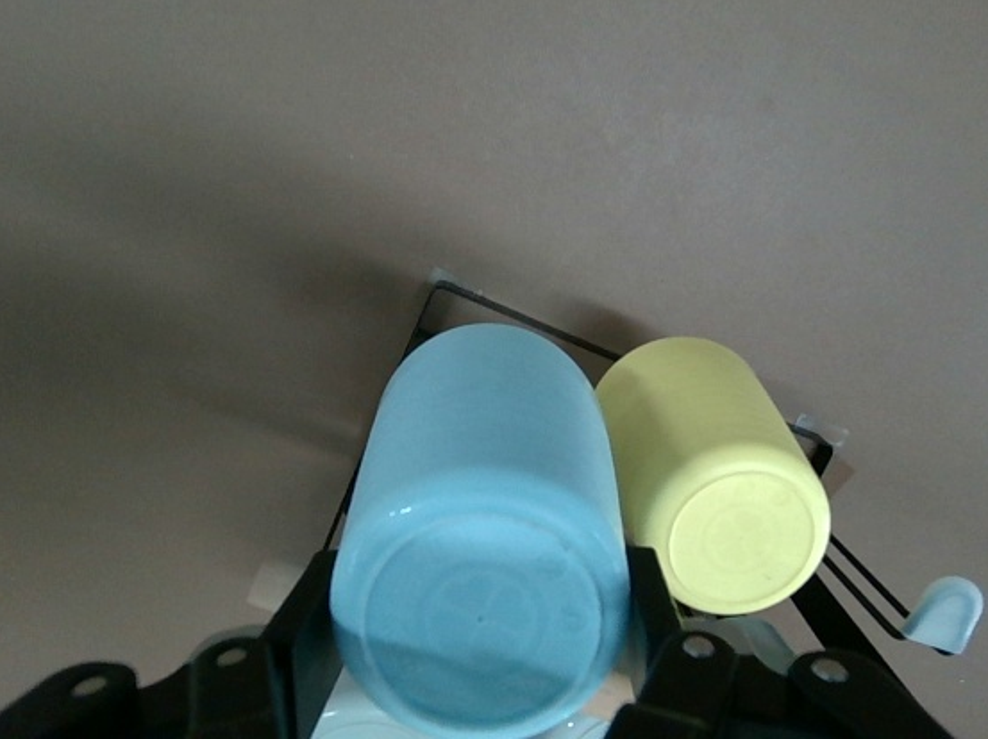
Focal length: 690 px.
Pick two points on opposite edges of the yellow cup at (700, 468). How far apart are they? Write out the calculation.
Actual size ≈ 9.9 cm
Edges: (633, 350), (777, 603)
Size in the image = sqrt((777 - 633)^2 + (603 - 350)^2) = 291 px
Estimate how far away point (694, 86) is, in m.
0.330
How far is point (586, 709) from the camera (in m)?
0.131
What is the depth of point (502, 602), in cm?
12.2
